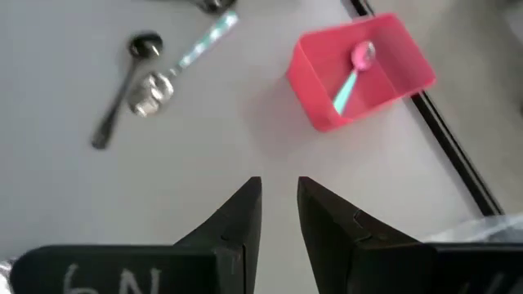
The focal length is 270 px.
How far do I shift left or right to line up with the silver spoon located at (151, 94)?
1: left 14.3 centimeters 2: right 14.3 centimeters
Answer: 1
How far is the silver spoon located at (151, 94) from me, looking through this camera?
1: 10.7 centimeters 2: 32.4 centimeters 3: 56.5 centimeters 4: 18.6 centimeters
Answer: 2
